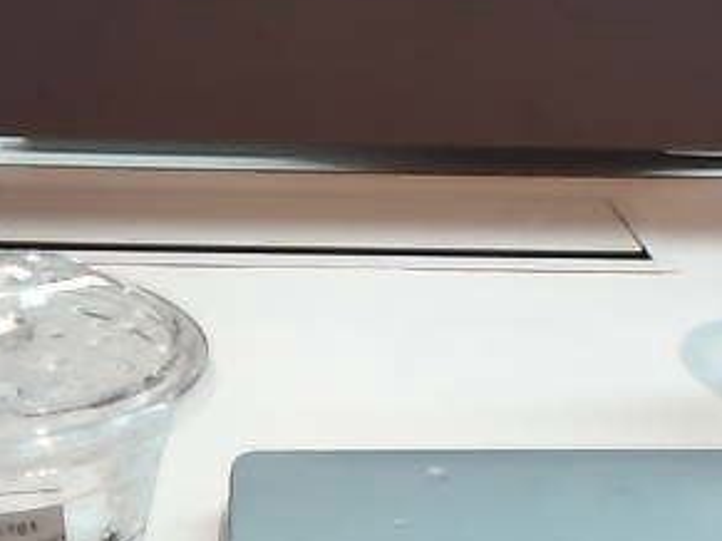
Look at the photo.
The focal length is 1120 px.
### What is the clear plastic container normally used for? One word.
Storage

### Taking the spot at pixel (16, 361) as the closer one, how much farther is the spot at pixel (249, 269) in millimetres? No need to be exact. Return JSON.
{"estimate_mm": 324}

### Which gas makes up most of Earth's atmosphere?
Nitrogen

### From where the camera stands, is the spot at pixel (130, 487) or the spot at pixel (700, 78) closer? Return JSON.
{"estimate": "spot at pixel (130, 487)"}

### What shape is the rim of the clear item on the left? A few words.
Round

### Depth of the spot seen at (11, 492) from the viewer in millimetres? No need to be exact. Return JSON.
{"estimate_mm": 247}

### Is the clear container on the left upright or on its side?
Upright

